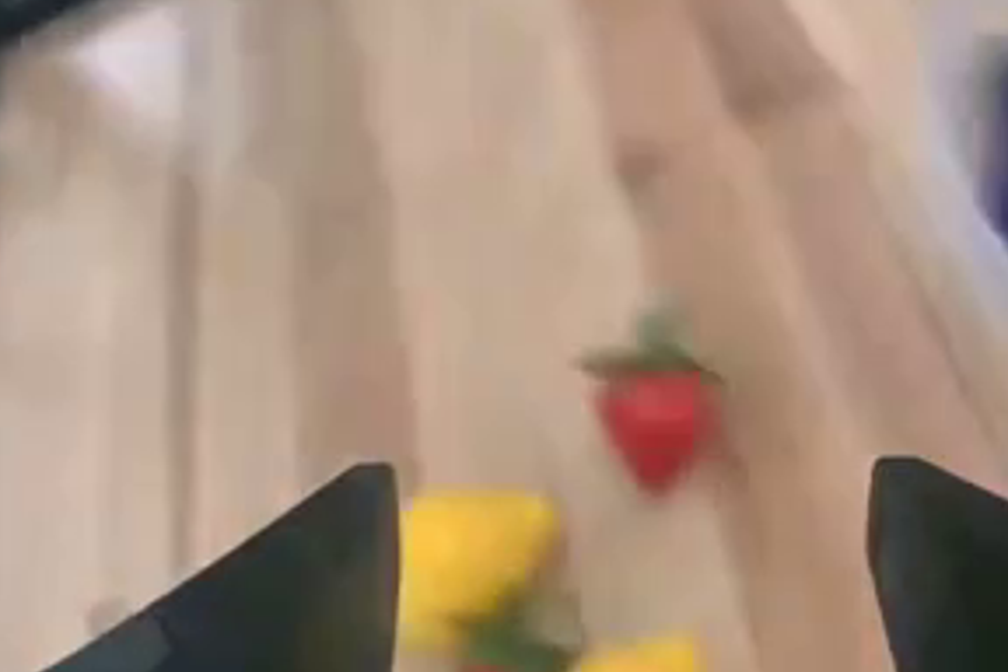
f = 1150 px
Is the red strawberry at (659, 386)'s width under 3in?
yes
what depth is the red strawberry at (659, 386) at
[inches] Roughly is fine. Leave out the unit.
12
